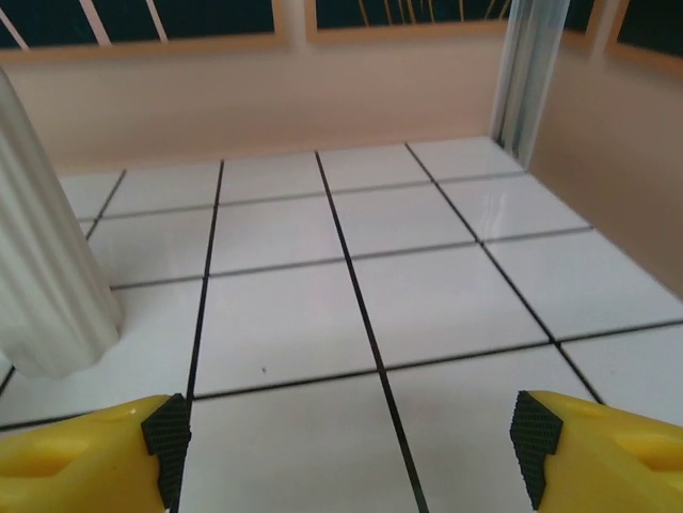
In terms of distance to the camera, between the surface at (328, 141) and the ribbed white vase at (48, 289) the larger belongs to the surface at (328, 141).
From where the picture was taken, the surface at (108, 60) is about 41 cm away.
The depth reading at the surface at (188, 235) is 33 cm.
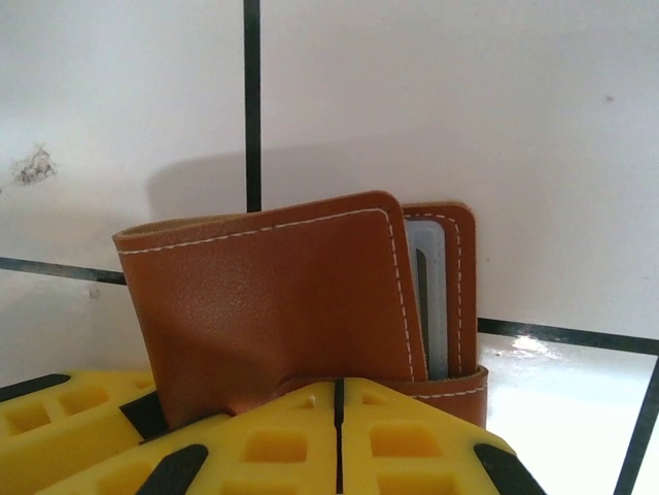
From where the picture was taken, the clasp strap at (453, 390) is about 9 cm away.
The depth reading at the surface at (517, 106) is 8 cm.
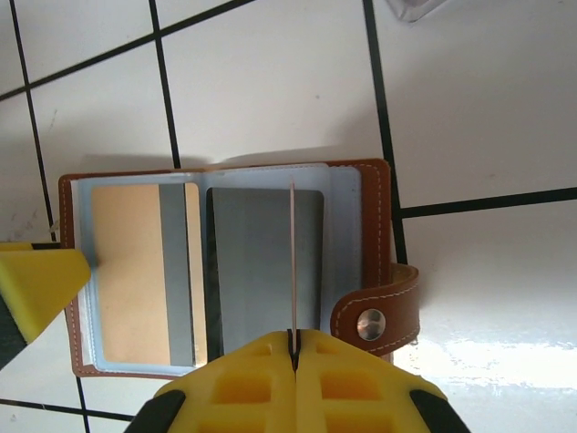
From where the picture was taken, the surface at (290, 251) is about 15 cm away.
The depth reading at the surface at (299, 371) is 7 cm.
